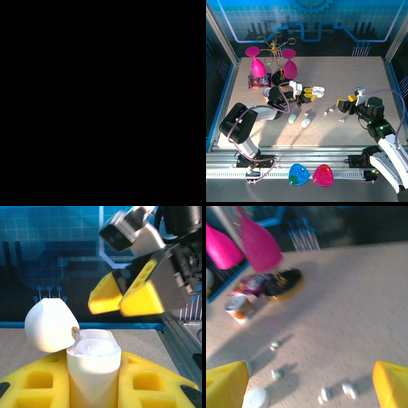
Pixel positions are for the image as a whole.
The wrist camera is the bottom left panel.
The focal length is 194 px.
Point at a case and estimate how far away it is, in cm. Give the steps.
Pixel: (94, 364)
Edges: (68, 370), (118, 370)
Apparent size = 118 - 68 = 50 px
Actual size ≈ 1.8 cm
Distance from the camera = focal length * actual size / apparent size = 194 * 1.8 / 50 = 7.0 cm
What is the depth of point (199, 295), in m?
0.680
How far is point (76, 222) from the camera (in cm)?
63.7
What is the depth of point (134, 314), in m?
0.191
